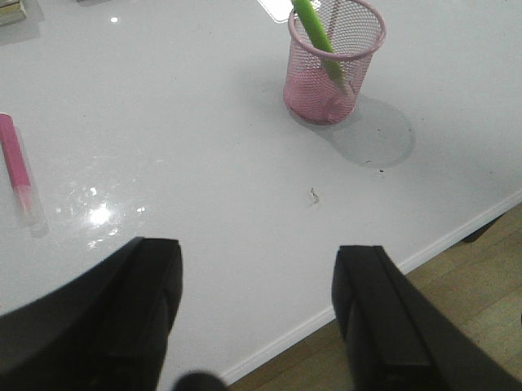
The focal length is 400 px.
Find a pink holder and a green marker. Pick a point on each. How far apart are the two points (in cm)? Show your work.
Pink holder: at (354, 26), depth: about 40.2 cm
Green marker: at (312, 24), depth: about 37.3 cm
Offset in the image plane: about 4.6 cm
Depth offset = 40.2 - 37.3 = 2.9 cm
Straight-line distance = sqrt(offset in the image plane^2 + depth offset^2) = sqrt(4.6^2 + 2.9^2) = 5.4 cm
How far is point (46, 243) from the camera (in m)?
0.358
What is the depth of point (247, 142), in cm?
42.1
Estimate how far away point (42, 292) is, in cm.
33.6
